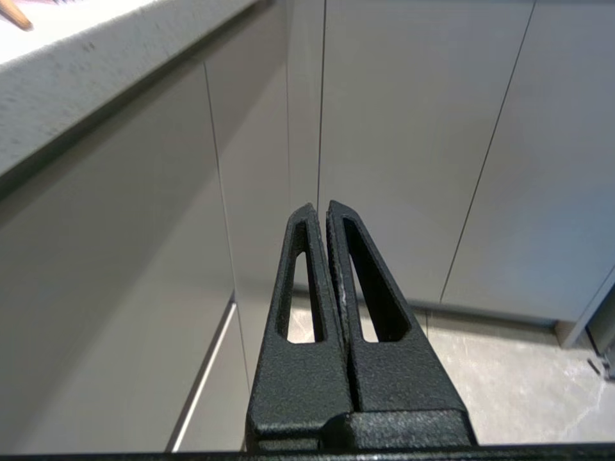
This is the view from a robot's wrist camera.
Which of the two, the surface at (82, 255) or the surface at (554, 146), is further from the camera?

the surface at (554, 146)

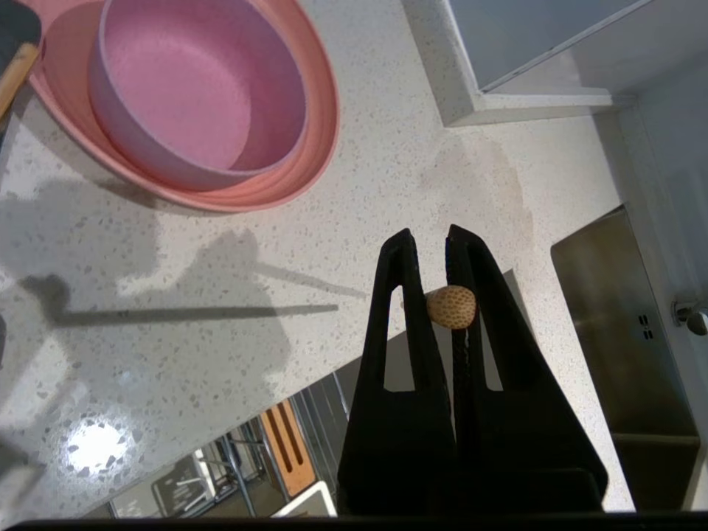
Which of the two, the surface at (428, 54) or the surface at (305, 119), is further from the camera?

the surface at (428, 54)

